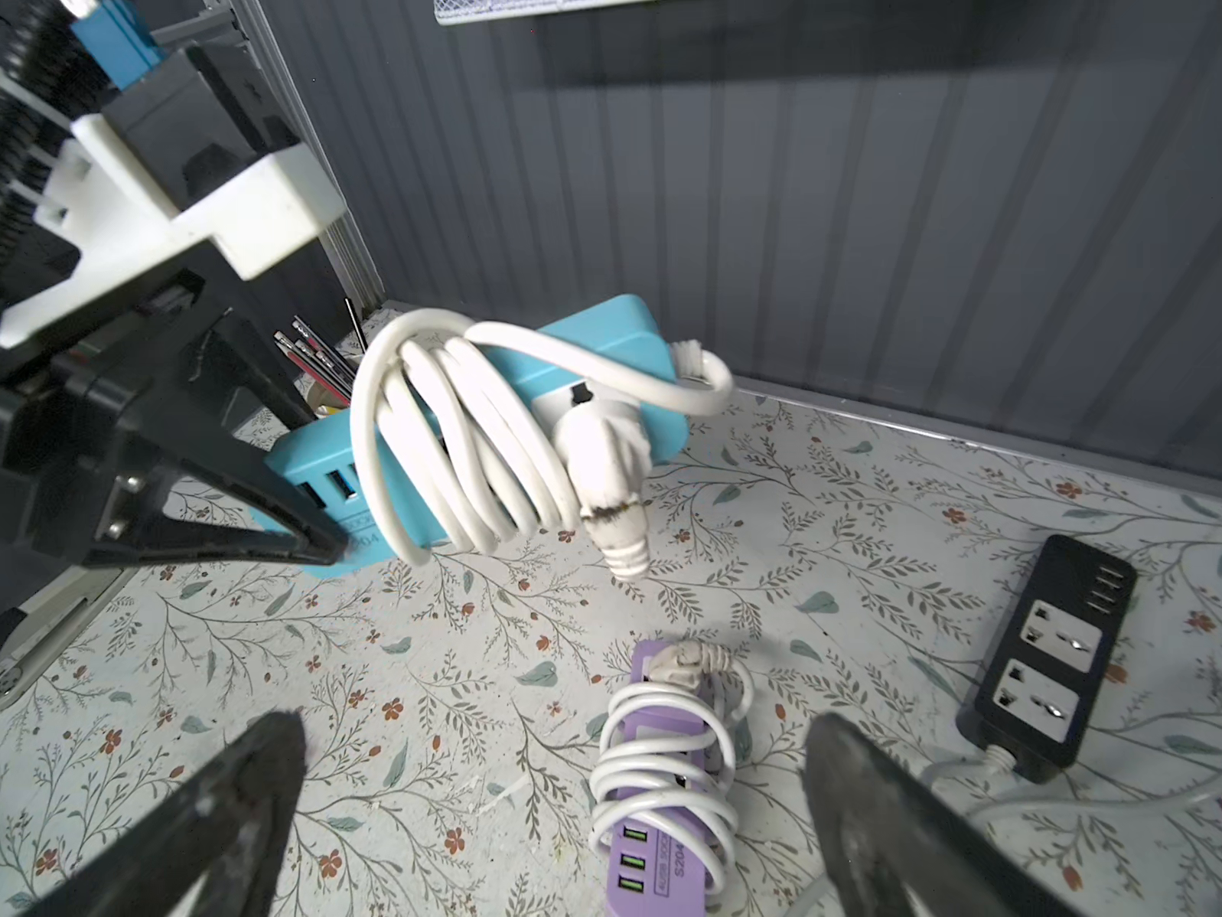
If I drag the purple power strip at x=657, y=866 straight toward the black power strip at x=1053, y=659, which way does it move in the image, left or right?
right

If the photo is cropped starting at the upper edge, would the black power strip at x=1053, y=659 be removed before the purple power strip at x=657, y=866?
yes

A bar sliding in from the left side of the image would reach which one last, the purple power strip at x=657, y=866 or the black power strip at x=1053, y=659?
the black power strip

